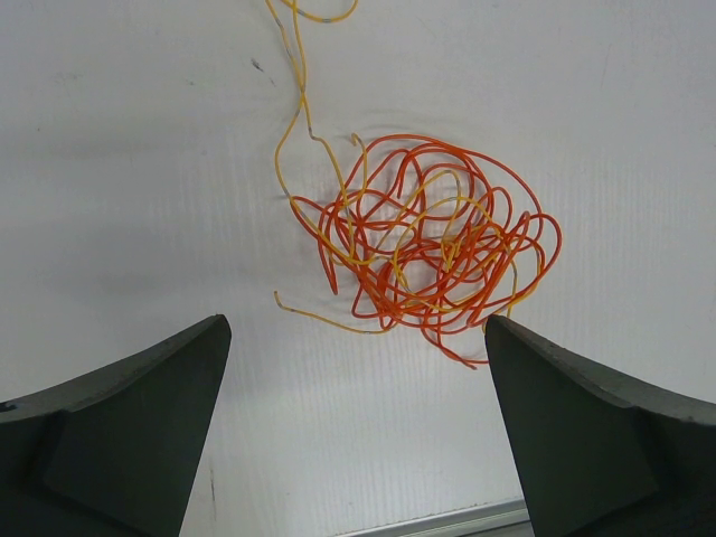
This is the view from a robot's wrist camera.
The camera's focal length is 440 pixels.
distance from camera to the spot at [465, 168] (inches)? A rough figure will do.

10 inches.

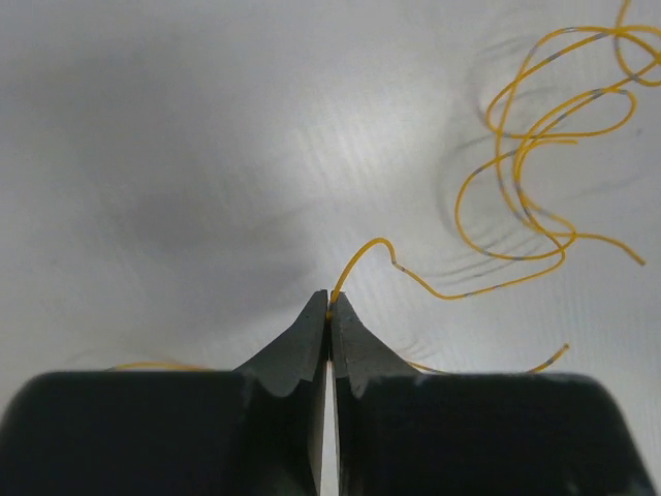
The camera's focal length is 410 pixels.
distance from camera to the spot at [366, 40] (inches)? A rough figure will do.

6 inches.

